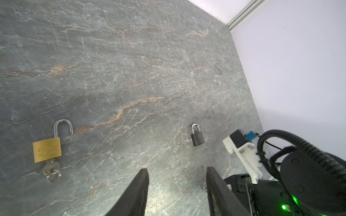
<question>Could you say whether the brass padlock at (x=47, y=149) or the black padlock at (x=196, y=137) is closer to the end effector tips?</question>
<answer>the brass padlock</answer>
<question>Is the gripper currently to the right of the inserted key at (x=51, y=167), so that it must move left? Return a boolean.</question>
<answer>true</answer>
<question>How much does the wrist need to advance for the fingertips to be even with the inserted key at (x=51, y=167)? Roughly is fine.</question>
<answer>5 cm</answer>
